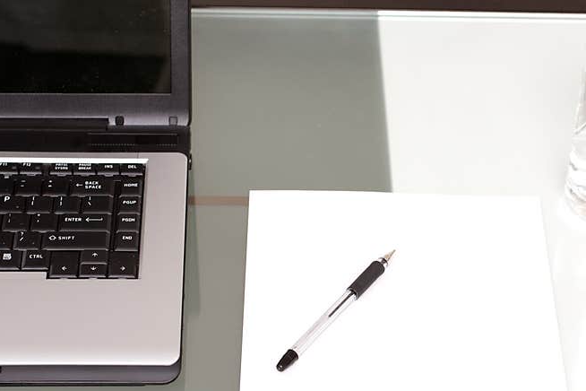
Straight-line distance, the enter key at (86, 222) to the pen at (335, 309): 7 inches.
